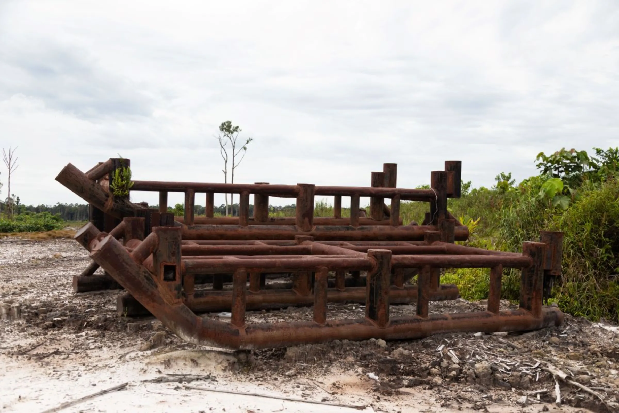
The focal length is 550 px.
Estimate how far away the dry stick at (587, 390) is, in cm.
377.5
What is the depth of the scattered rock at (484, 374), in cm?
403.1
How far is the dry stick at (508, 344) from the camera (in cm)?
474.2
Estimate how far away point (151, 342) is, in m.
4.39
